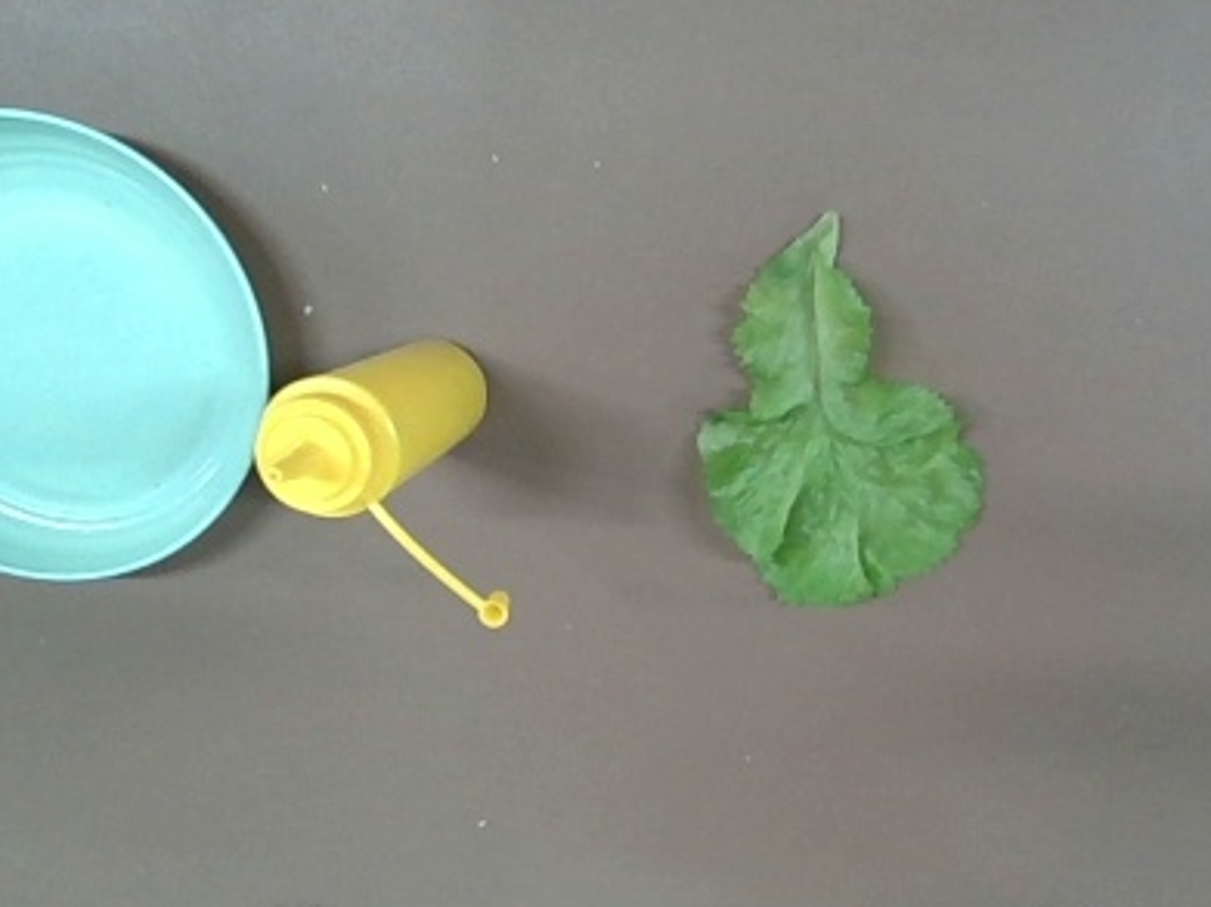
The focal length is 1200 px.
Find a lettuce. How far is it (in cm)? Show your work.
Location: (837, 441)
Endpoints: (741, 308), (906, 580)
Apparent size = √((906 − 741)² + (580 − 308)²) = 318 px
True size ≈ 14.4 cm
Distance = focal length × true size ÷ apparent size = 1200 × 14.4 ÷ 318 = 54.3 cm
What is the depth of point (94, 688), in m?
0.567
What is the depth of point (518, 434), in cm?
53.7
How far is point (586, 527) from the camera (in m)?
0.547
